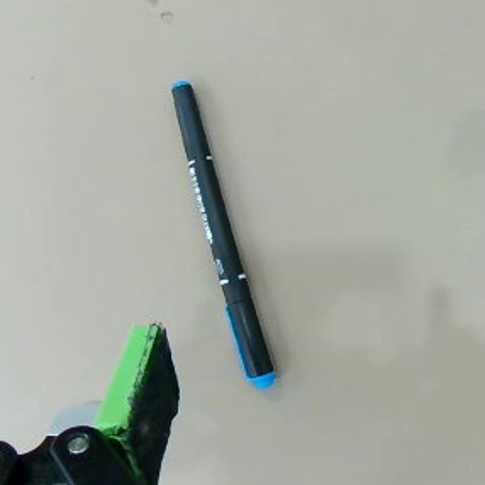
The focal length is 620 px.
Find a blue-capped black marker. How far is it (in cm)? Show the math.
Position in the image: (245, 321)
Edges: (175, 84), (263, 387)
Apparent size = sqrt((263 - 175)^2 + (387 - 84)^2) = 316 px
Actual size ≈ 13.0 cm
Depth = focal length * actual size / apparent size = 620 * 13.0 / 316 = 25.5 cm
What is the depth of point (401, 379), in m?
0.23
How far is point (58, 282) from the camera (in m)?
0.26
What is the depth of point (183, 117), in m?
0.25
